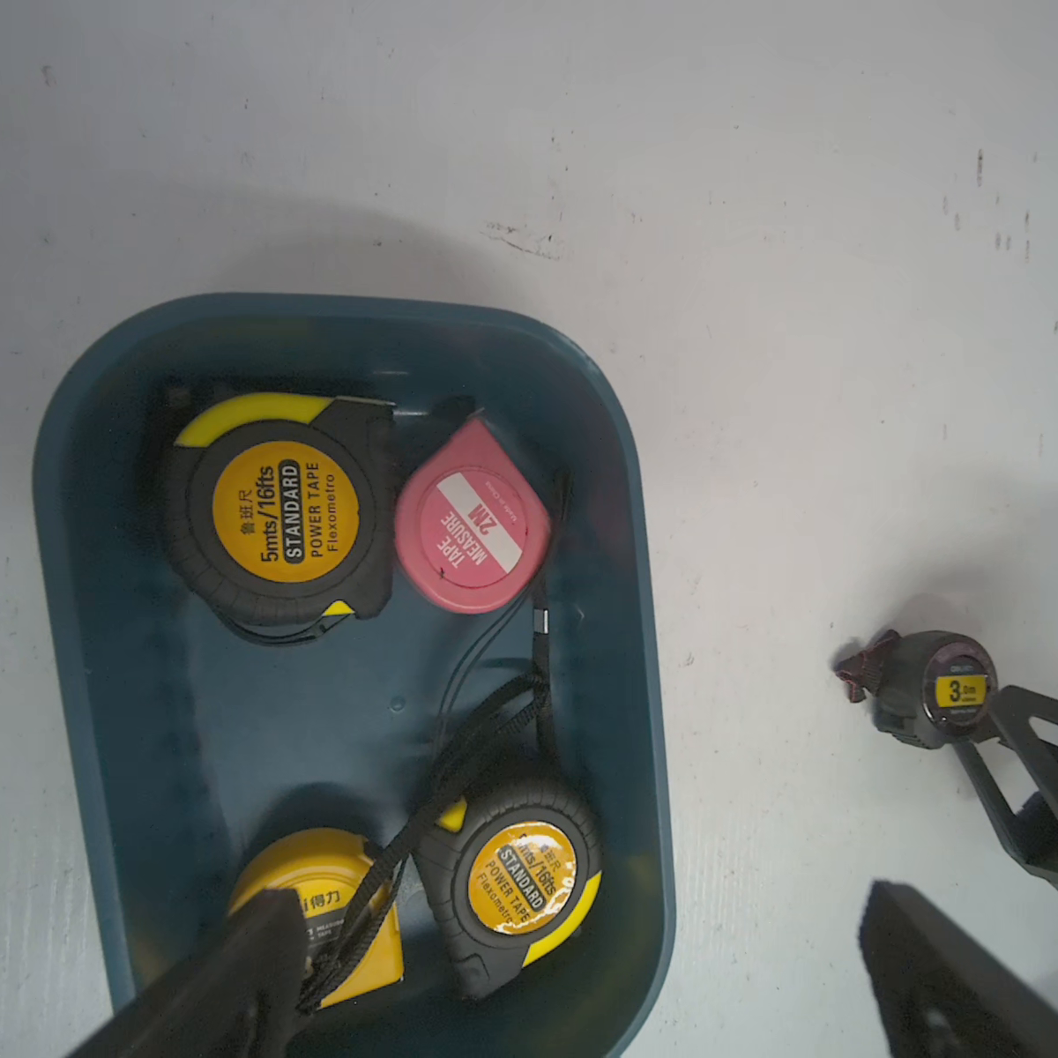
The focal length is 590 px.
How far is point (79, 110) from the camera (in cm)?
20.0
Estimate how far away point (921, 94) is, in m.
0.37
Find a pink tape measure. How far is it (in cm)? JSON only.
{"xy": [472, 523], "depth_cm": 22.8}
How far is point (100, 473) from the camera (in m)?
0.16
